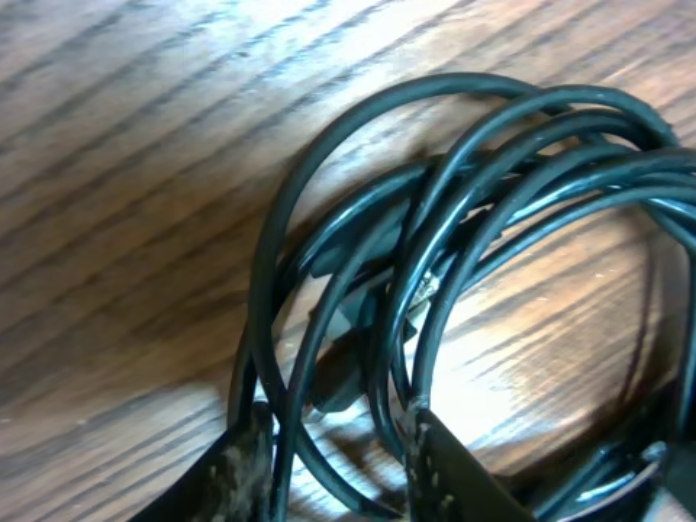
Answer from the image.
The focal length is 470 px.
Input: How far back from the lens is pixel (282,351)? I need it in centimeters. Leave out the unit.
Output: 10.6
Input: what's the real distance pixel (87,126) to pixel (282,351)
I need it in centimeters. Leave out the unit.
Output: 5.9
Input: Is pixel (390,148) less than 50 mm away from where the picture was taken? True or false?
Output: false
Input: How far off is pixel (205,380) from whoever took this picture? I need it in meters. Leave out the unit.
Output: 0.104
